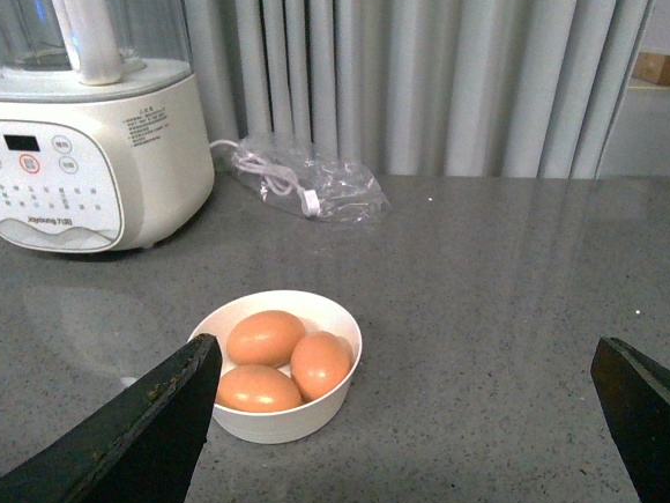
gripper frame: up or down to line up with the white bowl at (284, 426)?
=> Down
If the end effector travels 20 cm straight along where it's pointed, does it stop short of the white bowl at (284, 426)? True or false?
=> False
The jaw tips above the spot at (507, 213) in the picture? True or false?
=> False
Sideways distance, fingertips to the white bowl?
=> Left by 5.4 cm
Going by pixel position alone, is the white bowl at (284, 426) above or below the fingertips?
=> Below
